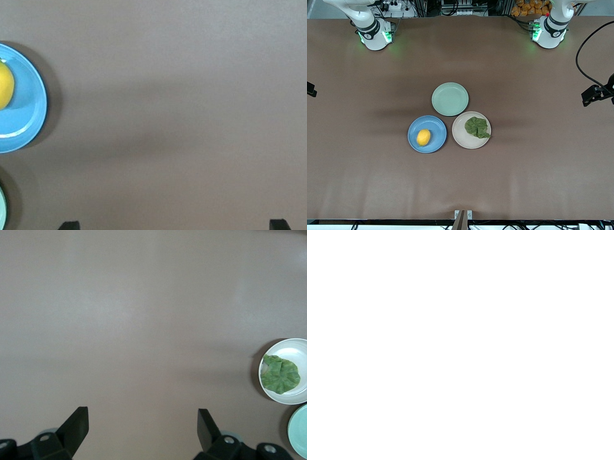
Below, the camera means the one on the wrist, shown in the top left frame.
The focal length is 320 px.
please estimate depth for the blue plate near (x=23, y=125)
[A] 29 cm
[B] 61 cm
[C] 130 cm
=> [B]
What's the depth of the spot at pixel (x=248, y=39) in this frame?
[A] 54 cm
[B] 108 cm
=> [A]
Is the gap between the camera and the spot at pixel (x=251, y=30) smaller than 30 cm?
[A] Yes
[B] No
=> [B]
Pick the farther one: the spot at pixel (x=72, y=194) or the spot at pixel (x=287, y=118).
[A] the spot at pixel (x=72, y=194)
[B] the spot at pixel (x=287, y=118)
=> [A]
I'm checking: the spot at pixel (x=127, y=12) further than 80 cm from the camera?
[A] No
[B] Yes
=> [A]
